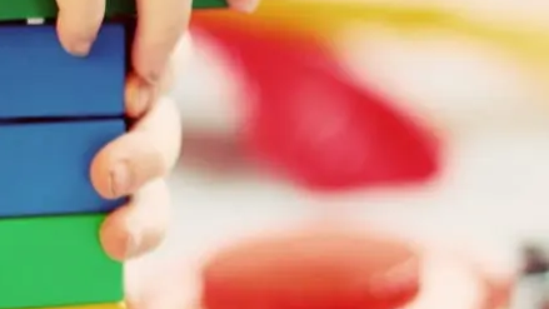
Q1. Please report the distance between the lens and the red toy shovel. Answer in centimeters. Number only.
A1. 79.1

Q2. Give me the depth of pixel <135, 223>. Answer in centimeters. Number only.
A2. 49.3

Q3. Estimate how far from the lens pixel <53, 302> is. Answer in centimeters. Number only.
A3. 49.6

Q4. Depth of pixel <320, 242> from the viewer? Answer in centimeters. Number only.
A4. 63.5

Q5. What's the camera's distance to pixel <519, 304>? Answer in centimeters. Number only.
A5. 61.7

